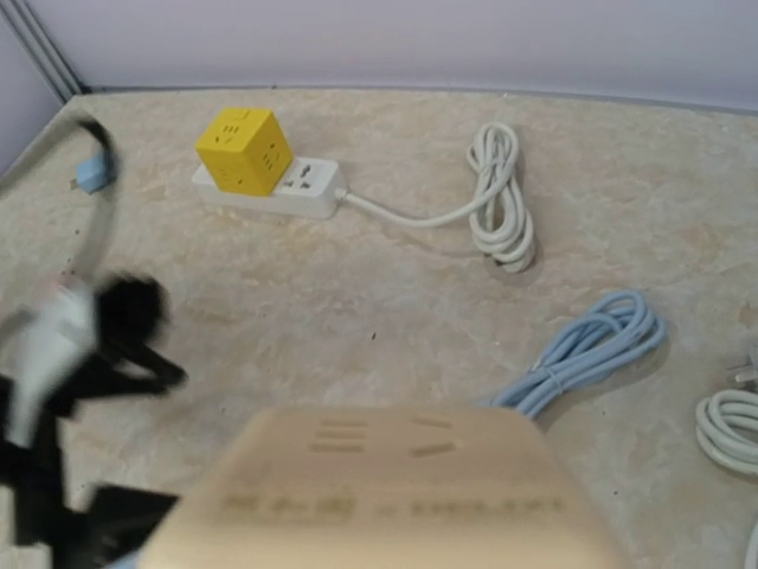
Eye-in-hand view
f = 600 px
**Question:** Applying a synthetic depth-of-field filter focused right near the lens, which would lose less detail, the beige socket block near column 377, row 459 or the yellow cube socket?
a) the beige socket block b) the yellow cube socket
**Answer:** a

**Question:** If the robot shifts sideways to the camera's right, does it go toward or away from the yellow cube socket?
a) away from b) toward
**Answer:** a

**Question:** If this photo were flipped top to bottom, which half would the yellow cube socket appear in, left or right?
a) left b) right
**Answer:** a

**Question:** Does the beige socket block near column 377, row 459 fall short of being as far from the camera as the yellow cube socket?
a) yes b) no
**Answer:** a

